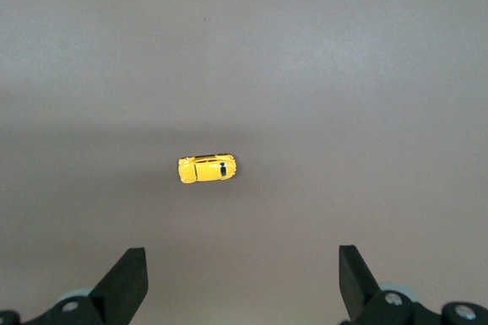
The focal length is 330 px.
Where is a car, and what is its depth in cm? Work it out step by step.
Location: (206, 168)
Endpoints: (178, 170), (235, 166)
Apparent size = sqrt((235 - 178)^2 + (170 - 166)^2) = 57 px
Actual size ≈ 10.5 cm
Depth = focal length * actual size / apparent size = 330 * 10.5 / 57 = 60.8 cm
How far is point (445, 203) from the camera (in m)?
0.636
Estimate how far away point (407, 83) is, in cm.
60.1
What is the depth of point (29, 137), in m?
0.617
